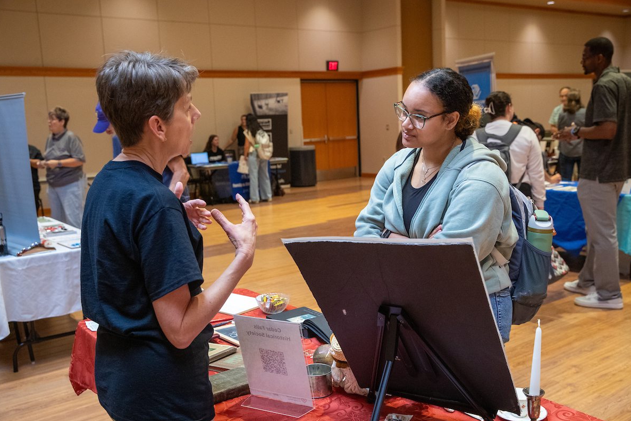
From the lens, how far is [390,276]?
0.96 metres

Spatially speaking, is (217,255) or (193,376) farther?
(217,255)

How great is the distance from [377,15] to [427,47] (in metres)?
1.50

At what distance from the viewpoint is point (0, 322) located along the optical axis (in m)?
3.12

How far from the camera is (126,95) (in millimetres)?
991

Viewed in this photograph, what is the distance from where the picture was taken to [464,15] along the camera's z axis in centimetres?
1387

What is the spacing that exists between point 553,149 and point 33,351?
810cm

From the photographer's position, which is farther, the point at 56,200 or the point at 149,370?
the point at 56,200

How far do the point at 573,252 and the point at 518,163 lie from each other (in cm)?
184

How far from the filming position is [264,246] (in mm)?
6297

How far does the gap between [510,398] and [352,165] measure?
13168 millimetres

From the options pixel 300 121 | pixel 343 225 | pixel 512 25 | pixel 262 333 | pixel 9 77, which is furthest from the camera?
pixel 512 25

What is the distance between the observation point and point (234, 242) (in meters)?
1.09

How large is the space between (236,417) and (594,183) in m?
3.42

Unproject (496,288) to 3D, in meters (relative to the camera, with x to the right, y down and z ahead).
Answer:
(0.50, 0.22, 1.44)

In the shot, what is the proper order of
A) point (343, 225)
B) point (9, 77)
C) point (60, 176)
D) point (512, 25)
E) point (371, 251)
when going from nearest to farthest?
point (371, 251) < point (60, 176) < point (343, 225) < point (9, 77) < point (512, 25)

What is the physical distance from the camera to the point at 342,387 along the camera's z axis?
1.41 m

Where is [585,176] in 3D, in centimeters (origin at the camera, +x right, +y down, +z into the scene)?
(200, -25, 386)

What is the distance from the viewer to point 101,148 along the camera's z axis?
988 cm

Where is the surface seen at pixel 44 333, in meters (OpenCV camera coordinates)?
(-2.04, 0.93, 3.93)

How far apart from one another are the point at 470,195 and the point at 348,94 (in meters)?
12.7

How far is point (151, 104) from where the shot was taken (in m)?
1.00

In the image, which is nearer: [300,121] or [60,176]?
[60,176]
